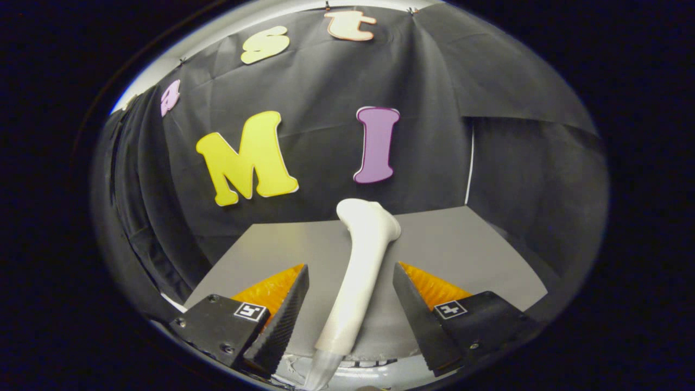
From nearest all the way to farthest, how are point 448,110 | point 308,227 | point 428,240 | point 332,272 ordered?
point 332,272 < point 428,240 < point 308,227 < point 448,110

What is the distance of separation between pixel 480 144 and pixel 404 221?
0.407 meters

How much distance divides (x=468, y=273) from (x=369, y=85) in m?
0.577

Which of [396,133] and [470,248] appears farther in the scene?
[396,133]

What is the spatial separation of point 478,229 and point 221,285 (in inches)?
17.97

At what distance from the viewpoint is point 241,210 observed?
0.560 m

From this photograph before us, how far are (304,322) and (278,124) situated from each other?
0.559 meters

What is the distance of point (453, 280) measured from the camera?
0.168 metres

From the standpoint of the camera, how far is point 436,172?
545 millimetres

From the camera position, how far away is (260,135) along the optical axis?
46.6 cm

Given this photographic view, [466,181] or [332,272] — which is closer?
[332,272]

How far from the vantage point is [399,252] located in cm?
24.7

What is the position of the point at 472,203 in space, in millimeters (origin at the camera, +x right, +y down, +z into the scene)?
(444, 23, 539)

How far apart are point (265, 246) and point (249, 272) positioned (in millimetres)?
78

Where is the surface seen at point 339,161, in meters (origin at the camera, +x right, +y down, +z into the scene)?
(-0.042, -0.131, 0.541)

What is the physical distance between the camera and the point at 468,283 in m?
0.154

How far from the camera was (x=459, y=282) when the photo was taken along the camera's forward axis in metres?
0.161

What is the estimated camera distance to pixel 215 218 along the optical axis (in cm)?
55.4

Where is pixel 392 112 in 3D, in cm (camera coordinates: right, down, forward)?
(12.6, -30.4, 47.4)

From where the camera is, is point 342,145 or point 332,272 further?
point 342,145

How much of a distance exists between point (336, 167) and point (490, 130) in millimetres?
513

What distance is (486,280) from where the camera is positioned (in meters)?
0.147

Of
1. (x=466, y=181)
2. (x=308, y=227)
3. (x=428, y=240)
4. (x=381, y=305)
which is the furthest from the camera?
(x=466, y=181)
